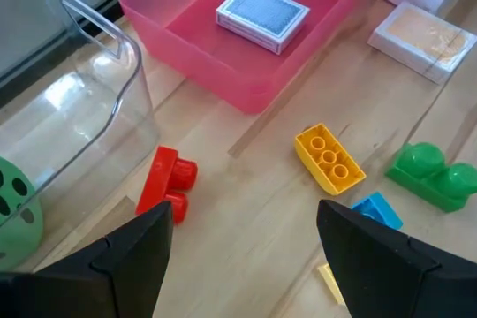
Prompt: The gripper is over the red brick near 168,179 and must go to the yellow brick near 329,159. Which way across the image should it move, right or left?
Response: Right.

Prompt: Would the claim 'the red brick near 168,179 sits to the left of the yellow brick near 329,159 from the camera's view' be a mistake?
Response: No.

